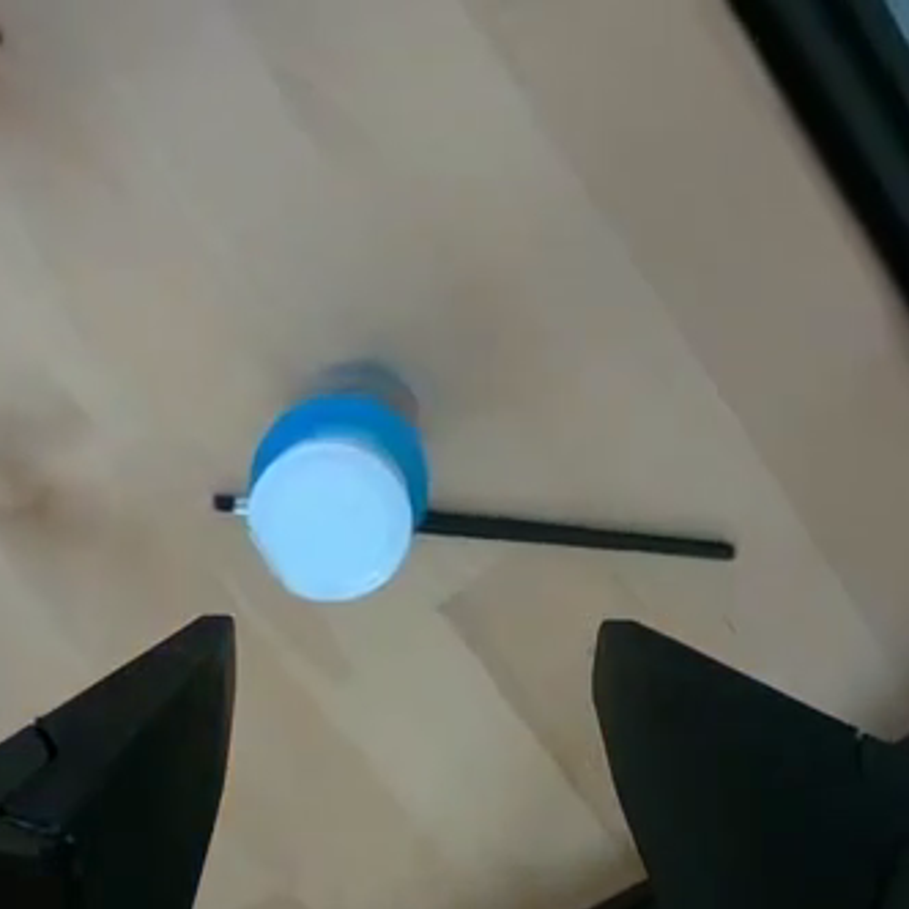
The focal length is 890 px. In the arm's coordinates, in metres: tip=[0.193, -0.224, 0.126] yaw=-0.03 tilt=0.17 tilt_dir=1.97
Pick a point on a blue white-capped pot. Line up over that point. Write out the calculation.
Blue white-capped pot: at (338, 507)
Spot straight below the gripper: (409, 576)
Offset right in the image ≈ -0.011 m
Offset up in the image ≈ 0.012 m
Image right, in the arm's axes = (cos(yaw), sin(yaw)) = (cos(-0.03), sin(-0.03)) = (1.000, -0.030)
Image up, in the arm's axes = (-sin(yaw), cos(yaw)) = (0.030, 1.000)
Move = offset right * image right + offset up * image up = -0.011 * (1.000, -0.030) + 0.012 * (0.030, 1.000) = (-0.011, 0.012) m
New position = tip + move = (0.193, -0.224) + (-0.011, 0.012) = (0.182, -0.212) m
Distance to move = sqrt((-0.011)^2 + 0.012^2) = 0.016 m
Lined up before moving (within 0.02 m)? 0.016 < 0.02, so yes
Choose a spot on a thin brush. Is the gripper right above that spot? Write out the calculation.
Thin brush: at (570, 538)
Spot straight below the gripper: (409, 576)
Offset right in the image ≈ 0.046 m
Offset up in the image ≈ -0.017 m (measured in the arm's xy plane; from this camera angle, the point appears above the landing spot)
Image right, in the arm's axes = (cos(yaw), sin(yaw)) = (cos(-0.03), sin(-0.03)) = (1.000, -0.030)
Image up, in the arm's axes = (-sin(yaw), cos(yaw)) = (0.030, 1.000)
Move = offset right * image right + offset up * image up = 0.046 * (1.000, -0.030) + (-0.017) * (0.030, 1.000) = (0.045, -0.018) m
New position = tip + move = (0.193, -0.224) + (0.045, -0.018) = (0.238, -0.242) m
Distance to move = sqrt(0.045^2 + (-0.018)^2) = 0.048 m
Lined up (within 0.02 m)? 0.048 >= 0.02, so no
